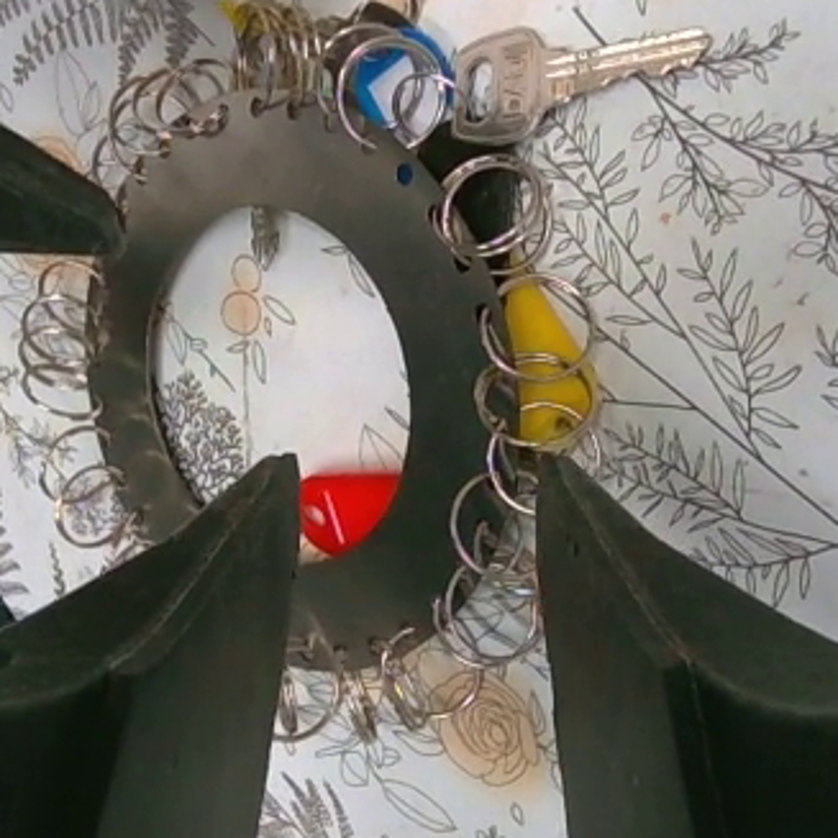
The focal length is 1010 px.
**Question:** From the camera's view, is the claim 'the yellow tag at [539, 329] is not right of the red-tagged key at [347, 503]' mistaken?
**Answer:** yes

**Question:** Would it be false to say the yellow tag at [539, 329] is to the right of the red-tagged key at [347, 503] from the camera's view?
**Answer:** no

